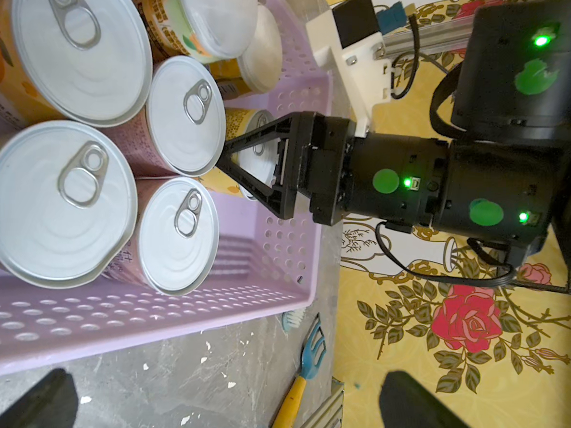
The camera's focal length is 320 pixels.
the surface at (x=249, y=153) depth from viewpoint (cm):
27.1
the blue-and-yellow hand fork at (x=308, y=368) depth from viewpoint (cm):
57.1
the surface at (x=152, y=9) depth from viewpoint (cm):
18.6
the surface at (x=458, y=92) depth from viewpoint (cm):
20.7
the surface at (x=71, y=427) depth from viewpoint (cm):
8.6
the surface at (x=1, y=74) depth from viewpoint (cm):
12.6
